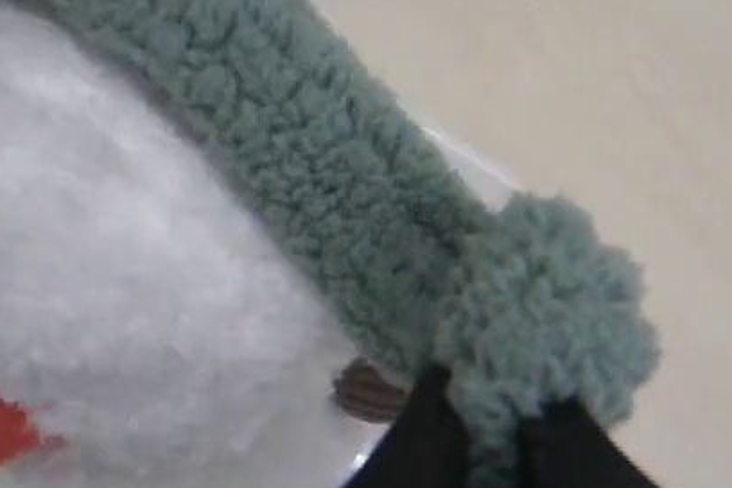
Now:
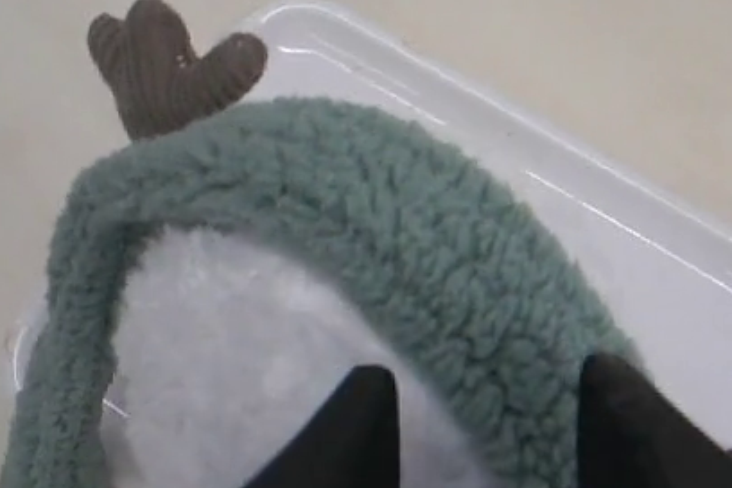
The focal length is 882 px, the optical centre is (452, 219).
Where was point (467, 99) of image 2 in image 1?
hidden
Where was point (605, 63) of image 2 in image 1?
[407, 2]
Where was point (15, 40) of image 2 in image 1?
out of view
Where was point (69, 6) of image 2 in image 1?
out of view
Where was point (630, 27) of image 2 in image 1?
out of view
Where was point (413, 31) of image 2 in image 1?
out of view
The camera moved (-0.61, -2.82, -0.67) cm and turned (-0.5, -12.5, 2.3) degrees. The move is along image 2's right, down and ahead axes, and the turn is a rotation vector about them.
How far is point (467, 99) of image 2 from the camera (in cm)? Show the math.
In image 1: hidden, so can't triangulate
Depth by eye ≈ 35.4 cm
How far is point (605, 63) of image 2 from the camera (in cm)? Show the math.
In image 1: (407, 2)
Lens distortion: small
Without the rotation = (407, 2) rotated by (0.5, 12.5, -2.3) degrees = (592, -11)
Disparity in y = -11 - 63 = -74 px
Pixels from centre = -11 - 219 = -230 px
Depth = (focal length × move down - pixels from centre × move ahead) / disparity = (882 × (-2.82) - (-230) × (-0.67)) / (-74) = (-2487.24 - 154.1) / (-74) = -2641.34 / (-74) = 35.7 cm
